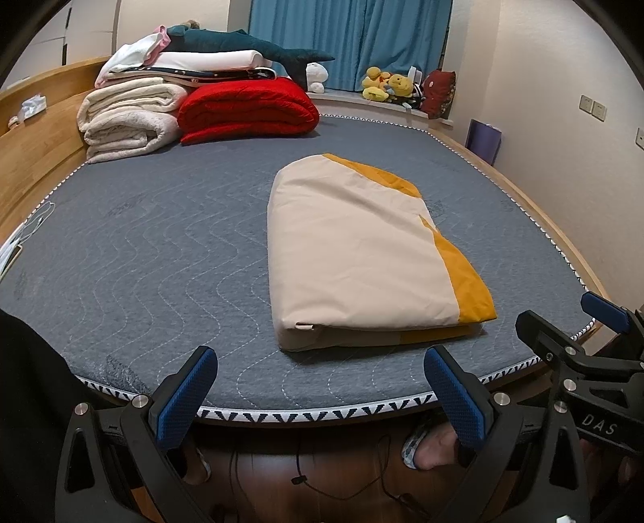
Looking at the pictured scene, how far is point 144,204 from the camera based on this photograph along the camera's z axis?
1.595 ft

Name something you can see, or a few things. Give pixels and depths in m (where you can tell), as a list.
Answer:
- folded garment (362, 262): 0.284 m
- grey quilted mattress (161, 250): 0.383 m
- plush shark (242, 44)
- red quilt (246, 111): 0.760 m

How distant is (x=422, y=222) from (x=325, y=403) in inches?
12.01

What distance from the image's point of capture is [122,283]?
0.32 meters

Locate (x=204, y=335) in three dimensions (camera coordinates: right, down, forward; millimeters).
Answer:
(-148, 82, 281)

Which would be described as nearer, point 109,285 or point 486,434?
point 486,434

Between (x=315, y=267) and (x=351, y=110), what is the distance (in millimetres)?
1370

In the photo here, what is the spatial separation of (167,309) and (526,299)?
640 millimetres

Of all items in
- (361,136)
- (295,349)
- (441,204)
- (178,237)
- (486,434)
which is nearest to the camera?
(486,434)

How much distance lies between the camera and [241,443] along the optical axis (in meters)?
0.47

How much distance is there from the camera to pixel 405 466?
439 mm

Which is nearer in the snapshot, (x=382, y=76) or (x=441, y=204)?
(x=441, y=204)

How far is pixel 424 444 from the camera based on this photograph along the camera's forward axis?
0.44 m

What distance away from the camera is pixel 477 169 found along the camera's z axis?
36.43 inches

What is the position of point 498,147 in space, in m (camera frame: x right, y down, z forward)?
(1.106, -0.771, 1.098)

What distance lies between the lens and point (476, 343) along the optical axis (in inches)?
11.75

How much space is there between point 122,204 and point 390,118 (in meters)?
1.47

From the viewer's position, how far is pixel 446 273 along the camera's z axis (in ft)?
0.97
